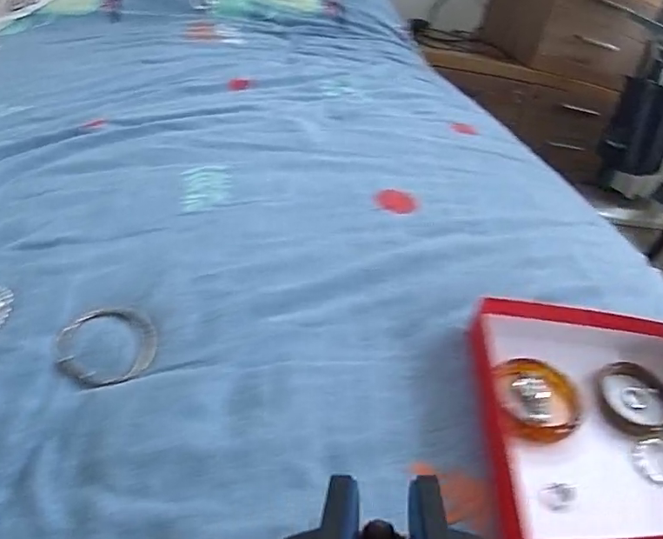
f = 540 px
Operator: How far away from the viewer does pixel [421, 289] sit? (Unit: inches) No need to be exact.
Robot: That's 18 in.
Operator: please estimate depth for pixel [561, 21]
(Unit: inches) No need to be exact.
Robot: About 60 in.
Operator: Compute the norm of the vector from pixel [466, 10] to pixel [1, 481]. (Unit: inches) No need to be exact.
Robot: roughly 81 in
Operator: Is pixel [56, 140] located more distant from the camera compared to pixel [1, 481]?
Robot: Yes
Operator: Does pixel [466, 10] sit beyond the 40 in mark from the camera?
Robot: Yes
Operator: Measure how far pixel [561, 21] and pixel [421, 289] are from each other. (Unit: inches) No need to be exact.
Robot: Roughly 60 in in a straight line.
